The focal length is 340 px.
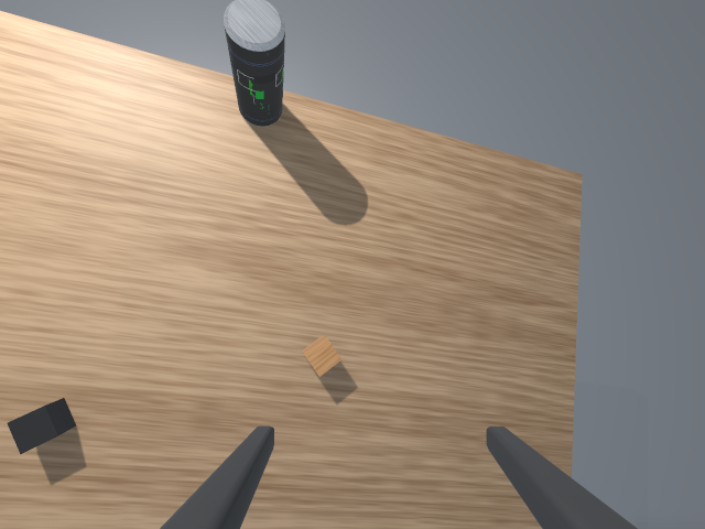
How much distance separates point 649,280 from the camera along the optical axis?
1.526 m

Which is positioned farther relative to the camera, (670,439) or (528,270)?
(670,439)

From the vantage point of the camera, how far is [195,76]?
413 millimetres

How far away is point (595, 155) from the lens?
5.099 feet

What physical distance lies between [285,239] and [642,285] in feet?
5.811

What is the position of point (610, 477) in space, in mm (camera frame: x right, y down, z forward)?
(1029, 849, 1346)

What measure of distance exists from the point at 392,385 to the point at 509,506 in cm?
21.8

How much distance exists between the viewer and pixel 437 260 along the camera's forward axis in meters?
0.452

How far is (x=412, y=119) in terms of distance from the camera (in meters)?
1.365

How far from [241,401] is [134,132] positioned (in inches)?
12.98

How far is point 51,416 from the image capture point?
12.30 inches

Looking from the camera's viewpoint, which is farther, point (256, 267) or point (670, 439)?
point (670, 439)

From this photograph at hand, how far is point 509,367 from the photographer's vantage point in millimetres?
454

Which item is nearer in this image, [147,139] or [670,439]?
[147,139]

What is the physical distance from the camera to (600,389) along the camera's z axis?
4.564 ft

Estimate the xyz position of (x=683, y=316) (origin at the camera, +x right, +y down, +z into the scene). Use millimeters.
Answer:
(1510, 239, 1541)

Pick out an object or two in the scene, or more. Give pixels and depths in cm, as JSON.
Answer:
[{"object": "cube", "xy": [322, 355], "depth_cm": 37.2}, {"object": "block", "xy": [41, 425], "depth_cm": 30.8}, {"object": "can", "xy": [257, 58], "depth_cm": 30.7}]

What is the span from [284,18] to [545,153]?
4.004ft
